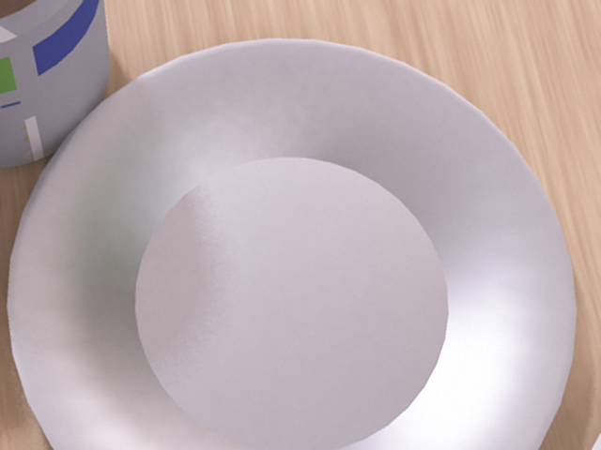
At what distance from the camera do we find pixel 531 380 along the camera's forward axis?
433 millimetres

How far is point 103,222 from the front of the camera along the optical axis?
44.6cm

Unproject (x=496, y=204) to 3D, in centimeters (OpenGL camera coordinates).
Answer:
(6.7, 0.7, -45.8)

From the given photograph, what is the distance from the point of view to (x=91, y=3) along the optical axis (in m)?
0.410

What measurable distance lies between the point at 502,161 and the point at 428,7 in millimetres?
76

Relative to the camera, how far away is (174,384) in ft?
1.424

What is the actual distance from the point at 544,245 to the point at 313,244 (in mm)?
78

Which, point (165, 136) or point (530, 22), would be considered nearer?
point (165, 136)

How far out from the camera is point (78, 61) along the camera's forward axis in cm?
42.4

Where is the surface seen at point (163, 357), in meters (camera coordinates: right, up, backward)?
(-0.045, -0.043, -0.437)

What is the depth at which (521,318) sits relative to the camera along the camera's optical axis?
1.454ft

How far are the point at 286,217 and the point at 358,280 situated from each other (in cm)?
3.3

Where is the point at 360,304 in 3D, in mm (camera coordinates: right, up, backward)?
(20, -27, -450)

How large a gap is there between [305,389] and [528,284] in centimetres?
8.2

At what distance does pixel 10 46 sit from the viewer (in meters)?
0.387

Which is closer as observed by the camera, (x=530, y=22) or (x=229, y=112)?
(x=229, y=112)

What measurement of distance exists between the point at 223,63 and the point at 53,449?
14.4cm

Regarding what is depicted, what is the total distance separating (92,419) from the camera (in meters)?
0.418

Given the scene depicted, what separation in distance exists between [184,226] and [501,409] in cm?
12.2

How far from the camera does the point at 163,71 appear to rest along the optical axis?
0.462 m
